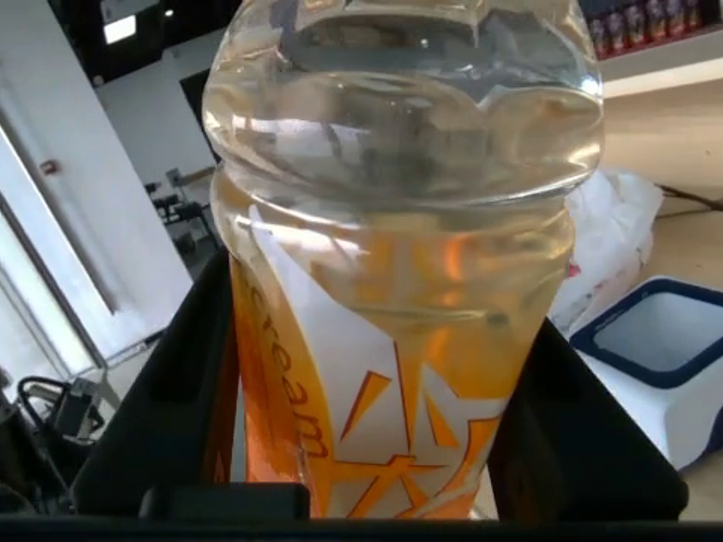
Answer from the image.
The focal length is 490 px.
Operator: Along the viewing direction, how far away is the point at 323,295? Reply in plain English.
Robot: The camera is 7.4 centimeters from the point at 323,295.
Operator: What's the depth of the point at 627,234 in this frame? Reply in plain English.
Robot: Somewhere near 50.3 centimeters.
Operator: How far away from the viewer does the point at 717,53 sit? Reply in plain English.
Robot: 49.1 centimeters or so.
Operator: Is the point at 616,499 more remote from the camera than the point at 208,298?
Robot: No.
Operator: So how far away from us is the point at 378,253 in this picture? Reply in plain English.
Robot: I'd say 7.3 centimeters.
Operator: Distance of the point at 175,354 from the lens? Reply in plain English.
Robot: Maybe 8.3 centimeters.
